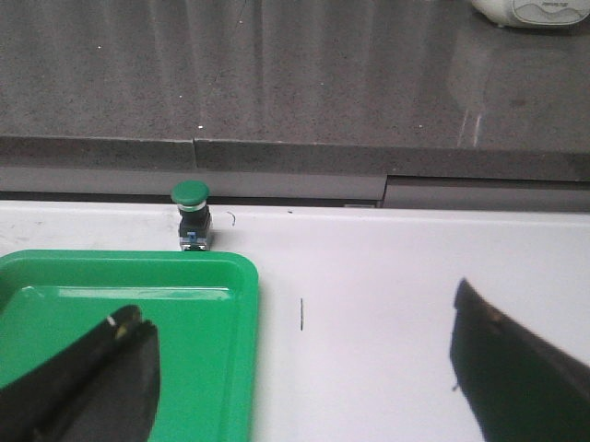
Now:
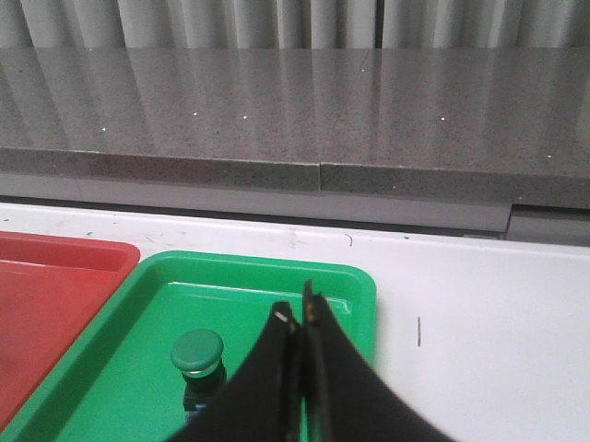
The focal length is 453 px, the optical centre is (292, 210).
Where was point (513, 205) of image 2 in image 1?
[389, 176]
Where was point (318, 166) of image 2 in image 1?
[191, 142]
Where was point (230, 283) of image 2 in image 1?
[97, 281]
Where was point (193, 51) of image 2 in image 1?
out of view
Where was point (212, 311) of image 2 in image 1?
[77, 318]
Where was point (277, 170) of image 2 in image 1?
[145, 148]
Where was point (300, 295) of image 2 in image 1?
[175, 288]
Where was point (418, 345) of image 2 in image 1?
[301, 329]
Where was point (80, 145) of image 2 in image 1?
out of view
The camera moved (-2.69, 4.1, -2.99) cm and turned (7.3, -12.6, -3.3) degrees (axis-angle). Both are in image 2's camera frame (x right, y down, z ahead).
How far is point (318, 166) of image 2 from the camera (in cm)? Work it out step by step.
In image 1: (191, 142)
Lens distortion: small
Corrected for the turn = (191, 142) rotated by (-7.3, 12.6, 3.3) degrees = (295, 199)
Parallax in y = 199 − 166 = 33 px
Pixels from centre = 199 − 210 = -11 px
Depth = (focal length × move down − pixels from centre × move ahead) / parallax = (453 × 4.1 − (-11) × (-2.99)) / 33 = (1857.3 − 32.89) / 33 = 1824.41 / 33 = 55.3 cm
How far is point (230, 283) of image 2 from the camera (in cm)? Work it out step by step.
In image 1: (97, 281)
Lens distortion: small
Corrected for the turn = (97, 281) rotated by (-7.3, 12.6, 3.3) degrees = (198, 327)
Parallax in y = 327 − 283 = 44 px
Pixels from centre = 327 − 210 = 117 px
Depth = (focal length × move down − pixels from centre × move ahead) / parallax = (453 × 4.1 − 117 × (-2.99)) / 44 = (1857.3 − (-349.83)) / 44 = 2207.13 / 44 = 50.2 cm
